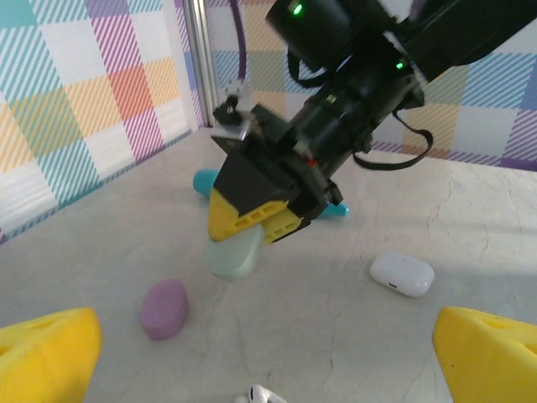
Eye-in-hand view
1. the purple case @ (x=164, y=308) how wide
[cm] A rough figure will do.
4cm
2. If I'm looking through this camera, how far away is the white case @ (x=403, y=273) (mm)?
336mm
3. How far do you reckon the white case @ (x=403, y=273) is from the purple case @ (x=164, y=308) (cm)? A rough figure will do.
24cm
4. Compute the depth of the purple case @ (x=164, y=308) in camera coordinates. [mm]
314mm
